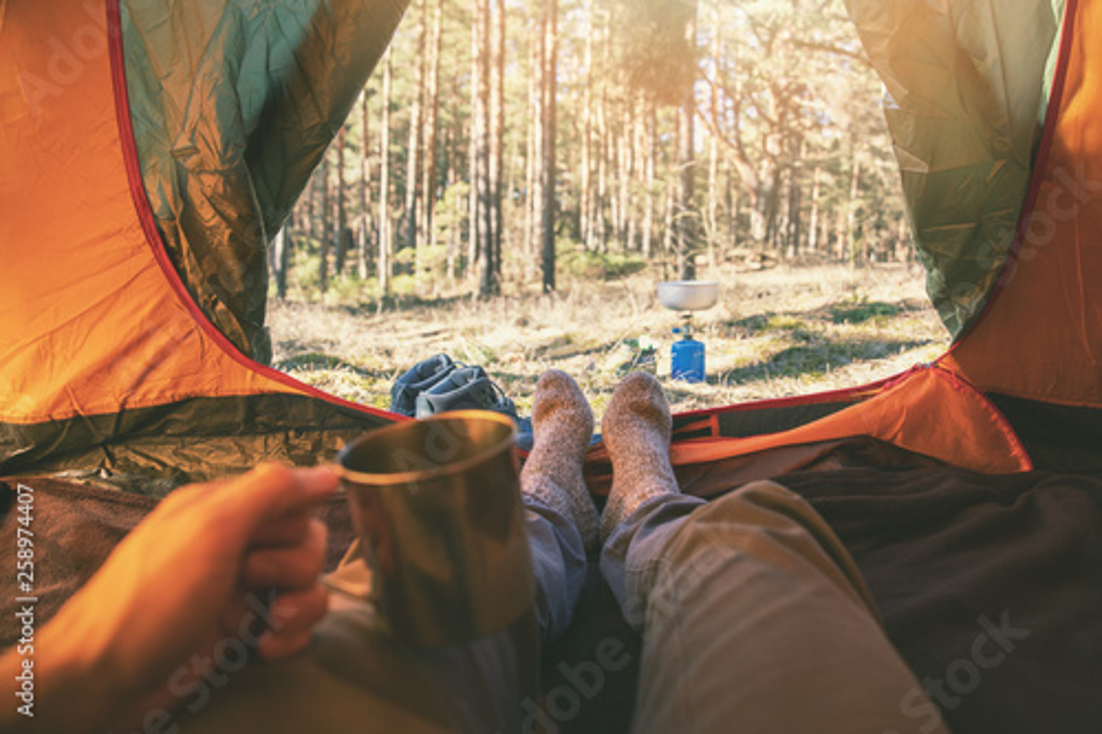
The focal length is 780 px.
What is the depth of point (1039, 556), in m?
0.646
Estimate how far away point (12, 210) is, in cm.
79.5
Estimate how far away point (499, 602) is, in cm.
37.4
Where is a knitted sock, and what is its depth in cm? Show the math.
Position in the image: (560, 452)
Opposite edges: (552, 371), (587, 549)
Size in the image = √((587 − 552)² + (549 − 371)²) = 181 px
True size ≈ 20.7 cm
Distance = focal length × true size ÷ size in the image = 780 × 20.7 ÷ 181 = 89.2 cm
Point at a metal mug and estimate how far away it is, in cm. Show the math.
Position in the image: (441, 525)
Opposite edges: (422, 419), (461, 642)
Size in the image = √((461 − 422)² + (642 − 419)²) = 226 px
True size ≈ 10.5 cm
Distance = focal length × true size ÷ size in the image = 780 × 10.5 ÷ 226 = 36.2 cm
